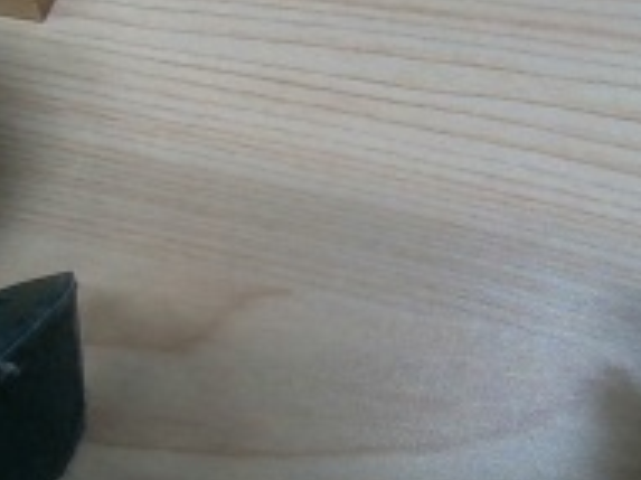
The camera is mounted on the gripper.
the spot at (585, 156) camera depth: 12.6 centimeters.
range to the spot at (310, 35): 13.9 centimeters.
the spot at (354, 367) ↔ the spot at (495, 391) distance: 2.1 centimeters.
